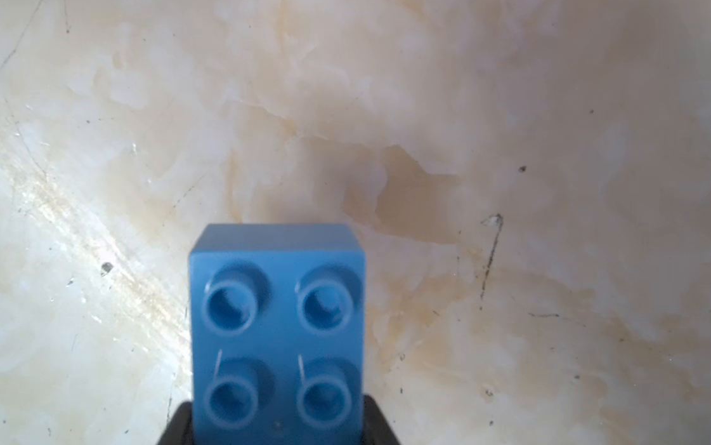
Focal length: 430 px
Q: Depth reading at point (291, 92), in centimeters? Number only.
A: 14.7
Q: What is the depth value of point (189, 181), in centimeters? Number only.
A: 14.3
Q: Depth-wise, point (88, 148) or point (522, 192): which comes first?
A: point (88, 148)
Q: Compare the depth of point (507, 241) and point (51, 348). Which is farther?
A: point (507, 241)
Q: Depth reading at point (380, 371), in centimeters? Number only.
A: 17.3
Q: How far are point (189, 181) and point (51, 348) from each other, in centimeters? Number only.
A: 7.6
